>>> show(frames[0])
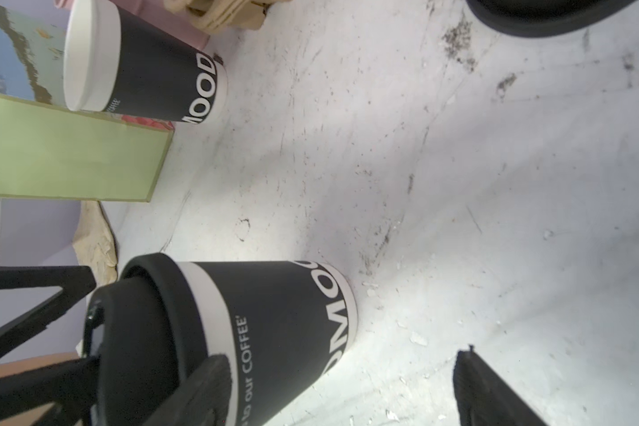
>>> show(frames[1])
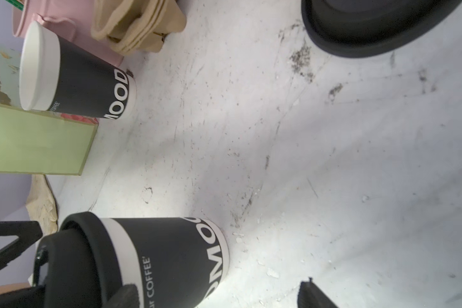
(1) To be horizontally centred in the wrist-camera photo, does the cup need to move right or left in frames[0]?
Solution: Right
